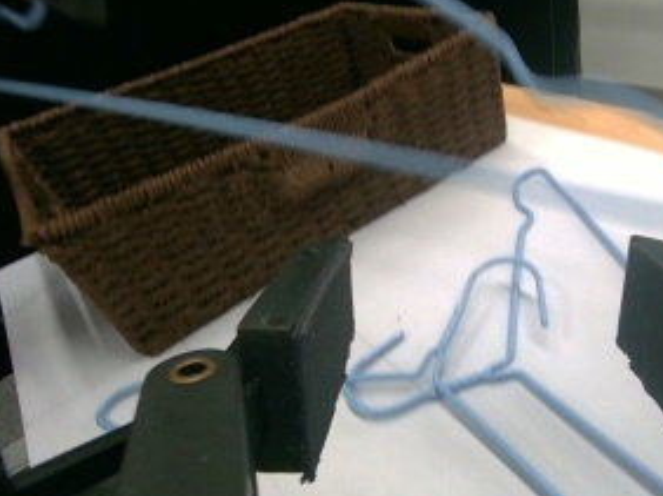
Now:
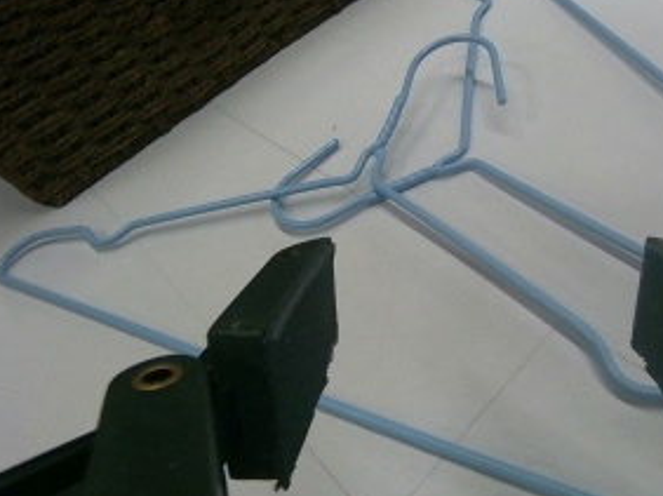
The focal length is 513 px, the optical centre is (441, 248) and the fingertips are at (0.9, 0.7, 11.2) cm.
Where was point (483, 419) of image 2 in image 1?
out of view
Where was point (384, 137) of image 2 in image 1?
[445, 341]
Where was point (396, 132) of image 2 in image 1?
[455, 336]
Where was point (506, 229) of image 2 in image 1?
[545, 441]
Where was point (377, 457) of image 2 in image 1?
out of view
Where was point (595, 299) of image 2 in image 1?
out of view
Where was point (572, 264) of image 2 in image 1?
[600, 485]
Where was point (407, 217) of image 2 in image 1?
[460, 417]
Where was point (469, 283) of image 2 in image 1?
[513, 490]
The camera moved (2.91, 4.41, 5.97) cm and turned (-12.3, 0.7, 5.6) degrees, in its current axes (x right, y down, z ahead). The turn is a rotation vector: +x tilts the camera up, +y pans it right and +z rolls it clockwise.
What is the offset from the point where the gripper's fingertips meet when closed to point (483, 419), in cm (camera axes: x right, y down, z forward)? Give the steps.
Match in image 1: out of view, so can't triangulate
Depth ≈ 17.0 cm
Right of the camera = (x − centre x) × depth / focal length = (483 − 441) × 17.0 / 513 = 1.4 cm
Down from the camera = (y − centre y) × depth / focal length = (419 − 248) × 17.0 / 513 = 5.7 cm
From the fingertips = (right, down, depth) − fingertips = (1.4, 5.7, 17.0) − (0.9, 0.7, 11.2) = (0.5, 5.0, 5.8) cm
If I closed now, would that point be between the fingertips? no
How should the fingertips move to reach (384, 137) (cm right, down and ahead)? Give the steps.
Match in image 1: (445, 341)
Lens distortion: small
Without the rotation = (445, 341) rotated by (12.3, -0.7, -5.6) degrees = (442, 230)
Disparity in y = 230 − 137 = 93 px
Pixels from centre = 230 − 248 = -18 px
Depth = (focal length × move down − pixels from centre × move ahead) / disparity = (513 × 4.41 − (-18) × 5.97) / 93 = (2262.33 − (-107.46)) / 93 = 2369.79 / 93 = 25.5 cm
Right of the camera = (x − centre x) × depth / focal length = (384 − 441) × 25.5 / 513 = -2.8 cm
Down from the camera = (y − centre y) × depth / focal length = (137 − 248) × 25.5 / 513 = -5.5 cm
From the fingertips = (right, down, depth) − fingertips = (-2.8, -5.5, 25.5) − (0.9, 0.7, 11.2) = (-3.7, -6.2, 14.3) cm
If I closed now, would that point be between the fingertips? no
